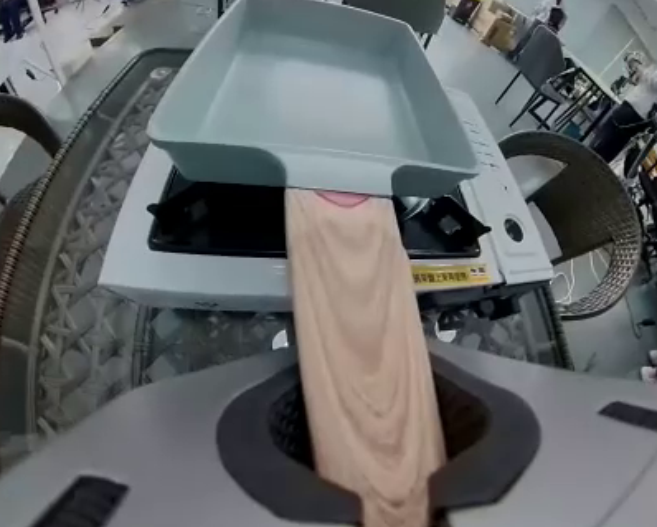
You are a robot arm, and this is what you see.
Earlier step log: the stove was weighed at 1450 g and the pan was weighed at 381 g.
How far does the spot at column 157, row 76 sit from the yellow label at column 451, row 271? No need to be exact. -> It comes to 18 in.
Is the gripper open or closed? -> Closed on something
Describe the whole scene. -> A pale blue-green pan with raised sides sits over a white portable stove on a glass-topped table with a woven pattern beneath it. A light tan, wood-toned handle extends from the pan toward the gripper at the bottom of the view. Chairs and assorted clutter fill the room behind.
Which lies at a shorter distance from the camera: the pan at column 309, row 98 or the yellow label at column 451, row 271? -> The pan is closer to the camera.
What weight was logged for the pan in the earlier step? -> The pan's logged weight was 381 g.
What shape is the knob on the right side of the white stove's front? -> Round
